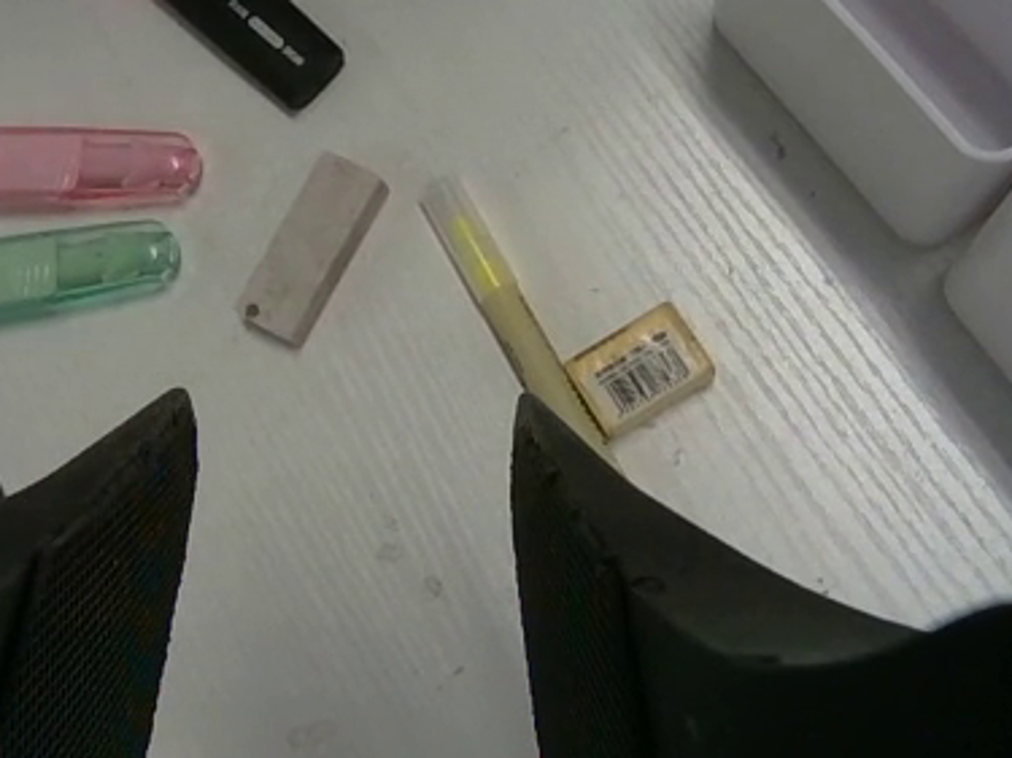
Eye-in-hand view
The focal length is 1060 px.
(1) Let me know the depth of the barcode tag located at (649, 365).
Solution: 11 inches.
(2) Please check if the barcode tag located at (649, 365)'s width goes beyond 3 inches.
Solution: No.
